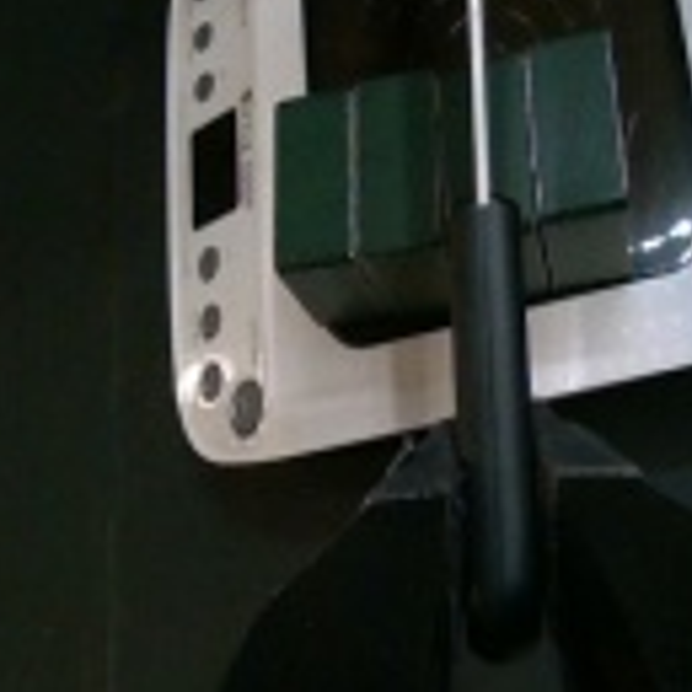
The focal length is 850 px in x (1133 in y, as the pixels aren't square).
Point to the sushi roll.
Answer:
(383, 158)

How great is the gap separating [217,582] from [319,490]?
4.0cm

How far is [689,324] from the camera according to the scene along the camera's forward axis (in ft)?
0.724

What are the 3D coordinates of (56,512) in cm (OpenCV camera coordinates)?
(-9.9, 4.4, 30.6)

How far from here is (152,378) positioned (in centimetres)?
30.6

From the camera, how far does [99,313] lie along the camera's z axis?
12.57 inches

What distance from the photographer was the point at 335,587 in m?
0.093

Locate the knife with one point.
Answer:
[480,8]

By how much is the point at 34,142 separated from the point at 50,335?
0.063 meters

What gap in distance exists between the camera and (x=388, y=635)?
3.31 inches

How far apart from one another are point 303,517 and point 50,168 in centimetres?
15.1

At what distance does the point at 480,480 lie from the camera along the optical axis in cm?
12.3

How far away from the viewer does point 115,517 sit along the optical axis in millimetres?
299

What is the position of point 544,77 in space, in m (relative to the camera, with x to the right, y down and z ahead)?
(0.047, -0.048, 0.197)

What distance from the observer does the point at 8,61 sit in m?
0.362

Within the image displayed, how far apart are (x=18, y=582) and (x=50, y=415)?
4.4cm
